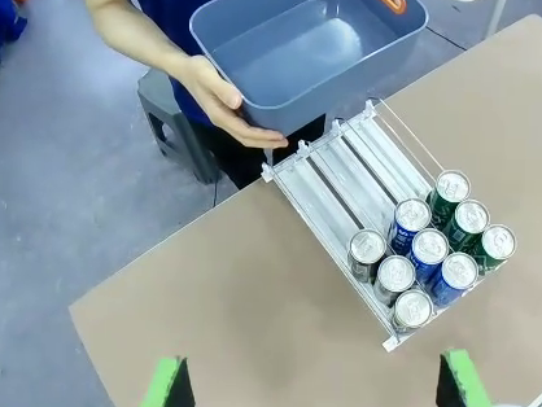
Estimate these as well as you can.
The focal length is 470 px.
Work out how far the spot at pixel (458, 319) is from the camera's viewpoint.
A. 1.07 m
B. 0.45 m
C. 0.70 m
C
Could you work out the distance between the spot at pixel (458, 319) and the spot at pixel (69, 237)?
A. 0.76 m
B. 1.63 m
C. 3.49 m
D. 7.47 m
B
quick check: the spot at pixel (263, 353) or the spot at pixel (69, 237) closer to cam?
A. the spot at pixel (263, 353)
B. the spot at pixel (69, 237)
A
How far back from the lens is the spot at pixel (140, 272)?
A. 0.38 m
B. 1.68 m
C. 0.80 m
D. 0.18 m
C
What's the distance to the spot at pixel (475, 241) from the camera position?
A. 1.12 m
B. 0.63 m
B
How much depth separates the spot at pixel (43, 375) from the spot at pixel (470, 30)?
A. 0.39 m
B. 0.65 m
A
